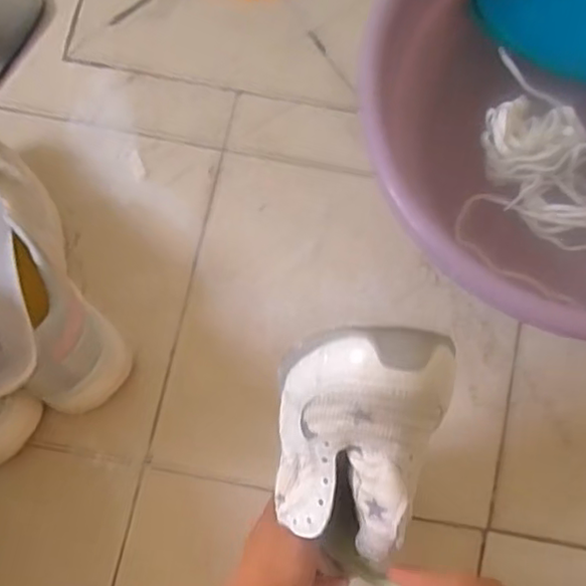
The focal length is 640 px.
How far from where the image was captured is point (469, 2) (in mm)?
557

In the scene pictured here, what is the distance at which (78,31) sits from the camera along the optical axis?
2.311 feet

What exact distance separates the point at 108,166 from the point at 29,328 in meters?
0.219

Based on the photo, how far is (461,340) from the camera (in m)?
0.565

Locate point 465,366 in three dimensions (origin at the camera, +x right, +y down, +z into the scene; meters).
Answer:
(0.155, 0.066, 0.557)

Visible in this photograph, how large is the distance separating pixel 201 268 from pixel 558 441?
354mm

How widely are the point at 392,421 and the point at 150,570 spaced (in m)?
0.319

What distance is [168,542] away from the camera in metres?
0.547

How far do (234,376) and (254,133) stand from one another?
23.3cm

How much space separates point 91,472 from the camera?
568mm

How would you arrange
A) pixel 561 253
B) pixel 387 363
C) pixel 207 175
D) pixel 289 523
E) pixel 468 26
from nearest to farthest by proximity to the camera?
pixel 387 363 → pixel 289 523 → pixel 561 253 → pixel 468 26 → pixel 207 175

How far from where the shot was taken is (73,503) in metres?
0.562

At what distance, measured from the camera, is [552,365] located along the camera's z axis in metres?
0.534

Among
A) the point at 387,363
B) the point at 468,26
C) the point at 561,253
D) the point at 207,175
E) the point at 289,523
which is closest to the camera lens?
the point at 387,363

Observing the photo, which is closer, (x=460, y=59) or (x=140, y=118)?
(x=460, y=59)

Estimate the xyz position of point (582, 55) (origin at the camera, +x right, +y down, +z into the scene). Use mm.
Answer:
(245, -196, 549)

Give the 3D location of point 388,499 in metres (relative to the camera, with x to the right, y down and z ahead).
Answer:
(0.056, 0.122, 0.363)

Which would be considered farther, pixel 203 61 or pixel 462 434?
pixel 203 61

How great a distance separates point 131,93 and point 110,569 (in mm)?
434

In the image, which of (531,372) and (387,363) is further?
(531,372)

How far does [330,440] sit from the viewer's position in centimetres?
36.8

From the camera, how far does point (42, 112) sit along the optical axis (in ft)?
2.255

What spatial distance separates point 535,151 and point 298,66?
10.24 inches
